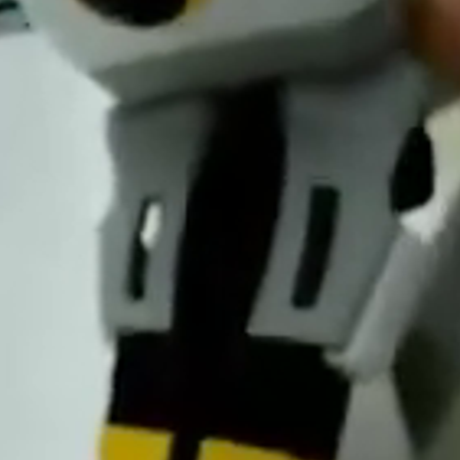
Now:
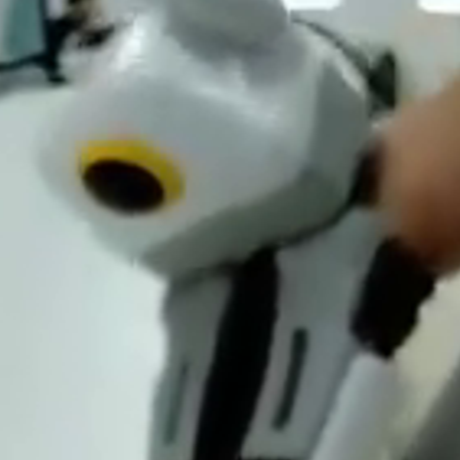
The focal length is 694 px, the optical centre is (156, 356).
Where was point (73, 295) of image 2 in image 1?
[32, 185]
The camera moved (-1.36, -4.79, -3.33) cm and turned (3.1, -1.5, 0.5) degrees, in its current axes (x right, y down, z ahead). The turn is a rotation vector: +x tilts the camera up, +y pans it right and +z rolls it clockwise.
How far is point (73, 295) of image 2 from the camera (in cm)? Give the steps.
Same point in image 1: (32, 185)
Lens distortion: too large to triangulate
Estimated depth: about 51.0 cm
